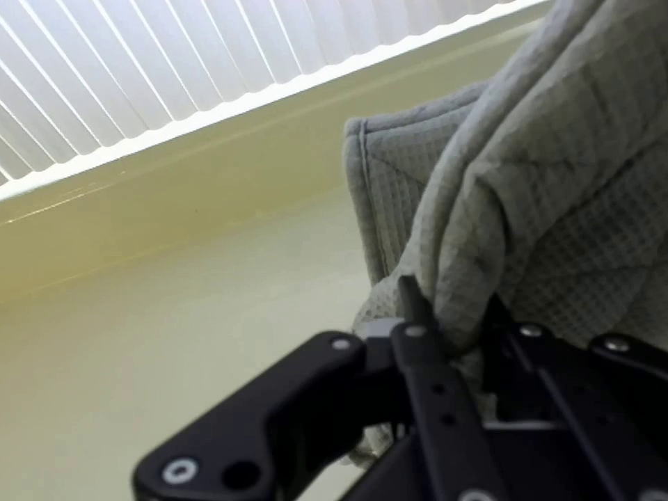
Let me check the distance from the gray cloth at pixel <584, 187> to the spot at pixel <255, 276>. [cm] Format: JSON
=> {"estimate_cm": 29.0}
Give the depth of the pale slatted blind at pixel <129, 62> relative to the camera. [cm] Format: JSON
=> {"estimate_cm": 36.4}
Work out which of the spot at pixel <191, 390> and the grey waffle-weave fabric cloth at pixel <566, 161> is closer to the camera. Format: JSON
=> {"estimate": "grey waffle-weave fabric cloth at pixel <566, 161>"}
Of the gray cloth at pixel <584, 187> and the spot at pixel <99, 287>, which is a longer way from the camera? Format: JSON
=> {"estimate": "spot at pixel <99, 287>"}
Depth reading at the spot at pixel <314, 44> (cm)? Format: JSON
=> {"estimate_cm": 36.5}
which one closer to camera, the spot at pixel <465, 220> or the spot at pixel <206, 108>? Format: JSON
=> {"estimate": "spot at pixel <465, 220>"}
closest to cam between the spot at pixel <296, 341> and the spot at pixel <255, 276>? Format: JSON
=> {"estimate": "spot at pixel <296, 341>"}
